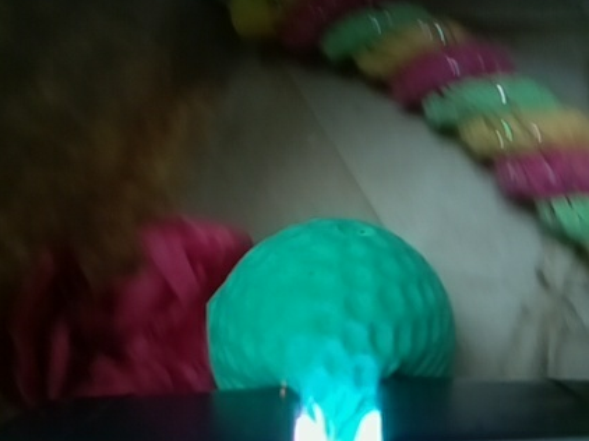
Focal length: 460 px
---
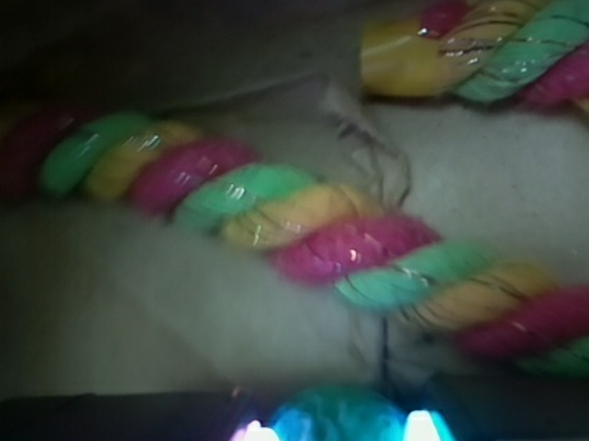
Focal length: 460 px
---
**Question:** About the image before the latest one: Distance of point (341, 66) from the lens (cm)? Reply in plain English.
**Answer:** Point (341, 66) appears at a camera distance of 10.4 cm.

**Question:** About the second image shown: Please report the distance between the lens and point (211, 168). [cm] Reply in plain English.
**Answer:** Measured from the camera, point (211, 168) is 8.4 cm away.

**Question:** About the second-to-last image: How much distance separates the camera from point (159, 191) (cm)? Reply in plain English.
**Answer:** The depth of point (159, 191) is 10.6 cm.

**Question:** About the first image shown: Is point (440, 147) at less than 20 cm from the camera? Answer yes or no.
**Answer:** yes

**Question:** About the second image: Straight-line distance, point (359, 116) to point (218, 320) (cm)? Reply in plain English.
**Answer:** From point (359, 116) to point (218, 320) it is 4.7 cm.

